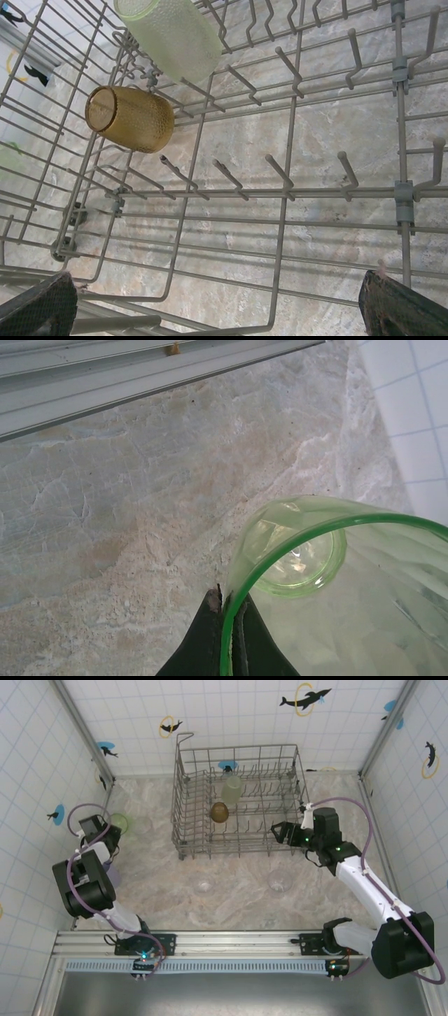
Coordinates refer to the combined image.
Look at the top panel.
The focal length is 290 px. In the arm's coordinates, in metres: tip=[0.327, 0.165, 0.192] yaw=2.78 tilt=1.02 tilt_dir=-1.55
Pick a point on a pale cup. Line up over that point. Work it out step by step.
Pale cup: at (170, 34)
Where the gripper would land: (333, 309)
Error right in the image ≈ -0.089 m
Error up in the image ≈ 0.249 m
Image right, in the arm's axes = (cos(yaw), sin(yaw)) = (cos(2.78), sin(2.78)) = (-0.935, 0.354)
Image up, in the arm's axes = (-sin(yaw), cos(yaw)) = (-0.354, -0.935)
Move = error right × image right + error up × image up = -0.089 × (-0.935, 0.354) + 0.249 × (-0.354, -0.935) = (-0.005, -0.264) m
Target = tip + move = (0.327, 0.165) + (-0.005, -0.264) = (0.322, -0.099) m
Distance to move = √((-0.005)² + (-0.264)²) = 0.264 m
Lined up to begin with (within 0.02 m)? 0.264 ≥ 0.02, so no
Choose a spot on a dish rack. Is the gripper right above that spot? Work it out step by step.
Dish rack: at (291, 195)
Where the gripper would land: (333, 309)
Error right in the image ≈ -0.012 m
Error up in the image ≈ 0.088 m
Image right, in the arm's axes = (cos(yaw), sin(yaw)) = (cos(2.78), sin(2.78)) = (-0.935, 0.354)
Image up, in the arm's axes = (-sin(yaw), cos(yaw)) = (-0.354, -0.935)
Move = error right × image right + error up × image up = -0.012 × (-0.935, 0.354) + 0.088 × (-0.354, -0.935) = (-0.020, -0.087) m
Target = tip + move = (0.327, 0.165) + (-0.020, -0.087) = (0.307, 0.078) m
Distance to move = √((-0.020)² + (-0.087)²) = 0.089 m
Lined up (within 0.02 m)? 0.089 ≥ 0.02, so no
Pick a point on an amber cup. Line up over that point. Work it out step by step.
Amber cup: at (130, 118)
Where the gripper would land: (333, 309)
Error right in the image ≈ -0.149 m
Error up in the image ≈ 0.180 m
Image right, in the arm's axes = (cos(yaw), sin(yaw)) = (cos(2.78), sin(2.78)) = (-0.935, 0.354)
Image up, in the arm's axes = (-sin(yaw), cos(yaw)) = (-0.354, -0.935)
Move = error right × image right + error up × image up = -0.149 × (-0.935, 0.354) + 0.180 × (-0.354, -0.935) = (0.076, -0.221) m
Target = tip + move = (0.327, 0.165) + (0.076, -0.221) = (0.403, -0.056) m
Distance to move = √(0.076² + (-0.221)²) = 0.234 m
Lined up to begin with (within 0.02 m)? 0.234 ≥ 0.02, so no
